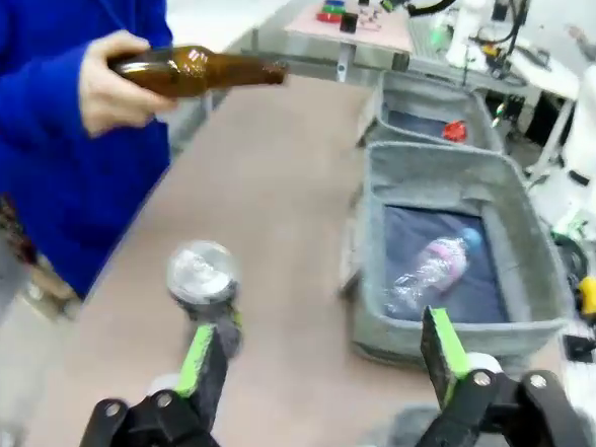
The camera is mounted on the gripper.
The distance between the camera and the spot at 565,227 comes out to 68 cm.
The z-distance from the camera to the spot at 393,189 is 54 cm.
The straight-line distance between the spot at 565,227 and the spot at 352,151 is 52 cm.
